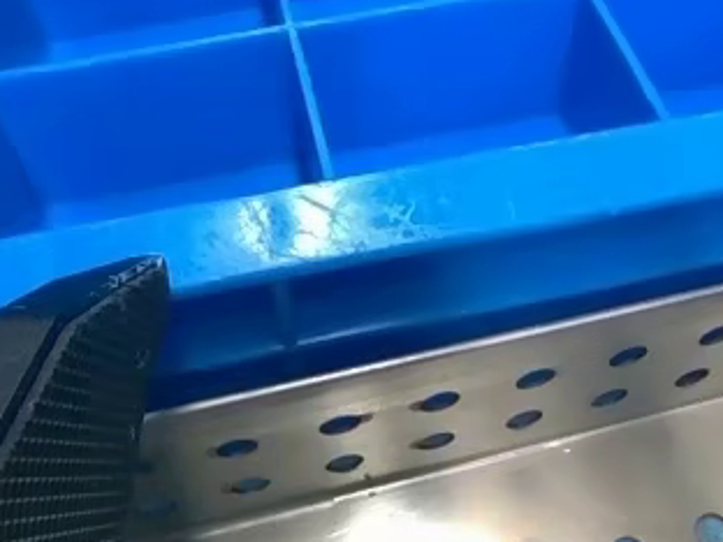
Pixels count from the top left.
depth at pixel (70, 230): 10.5 cm
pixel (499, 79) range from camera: 17.0 cm
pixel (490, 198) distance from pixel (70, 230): 4.8 cm
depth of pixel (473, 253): 11.4 cm
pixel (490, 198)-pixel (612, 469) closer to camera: pixel (490, 198)
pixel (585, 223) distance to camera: 10.6 cm
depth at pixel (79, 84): 14.2 cm
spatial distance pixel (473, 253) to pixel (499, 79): 6.6 cm
